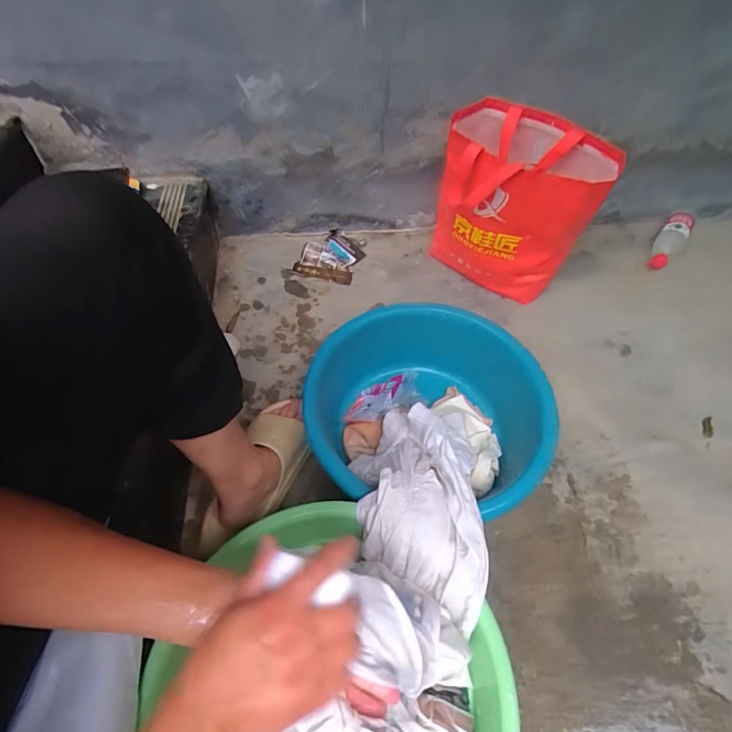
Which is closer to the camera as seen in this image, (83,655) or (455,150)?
(83,655)

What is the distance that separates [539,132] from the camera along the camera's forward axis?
813 mm

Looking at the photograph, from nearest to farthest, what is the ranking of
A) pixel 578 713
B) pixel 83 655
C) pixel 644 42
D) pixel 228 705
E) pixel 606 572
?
1. pixel 228 705
2. pixel 83 655
3. pixel 578 713
4. pixel 606 572
5. pixel 644 42

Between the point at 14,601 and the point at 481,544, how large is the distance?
1.422ft

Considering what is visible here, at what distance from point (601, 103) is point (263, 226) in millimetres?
799

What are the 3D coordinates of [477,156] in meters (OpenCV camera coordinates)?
(0.188, -0.352, 0.714)

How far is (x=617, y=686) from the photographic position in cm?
55.4

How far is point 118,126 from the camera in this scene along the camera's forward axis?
77.7 centimetres

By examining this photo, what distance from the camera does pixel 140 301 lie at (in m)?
0.385

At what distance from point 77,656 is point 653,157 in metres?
1.359

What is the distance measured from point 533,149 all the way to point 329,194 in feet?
1.423

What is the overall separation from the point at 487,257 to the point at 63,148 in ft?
2.777

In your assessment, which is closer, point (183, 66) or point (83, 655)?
point (83, 655)

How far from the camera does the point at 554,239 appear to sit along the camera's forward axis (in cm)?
79.7

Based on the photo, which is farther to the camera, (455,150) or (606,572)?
(455,150)

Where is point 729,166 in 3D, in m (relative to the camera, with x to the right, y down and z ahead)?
(0.873, -0.478, 1.021)

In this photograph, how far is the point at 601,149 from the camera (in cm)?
75.4

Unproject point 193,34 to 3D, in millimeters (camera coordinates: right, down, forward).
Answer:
(-278, -533, 683)

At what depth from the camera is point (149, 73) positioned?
0.754 meters

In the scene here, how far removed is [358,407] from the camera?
731 mm

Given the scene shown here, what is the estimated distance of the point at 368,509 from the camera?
52.1 cm

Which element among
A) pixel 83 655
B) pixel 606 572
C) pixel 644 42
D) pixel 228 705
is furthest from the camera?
pixel 644 42

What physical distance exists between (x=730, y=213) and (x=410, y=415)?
1.131 meters
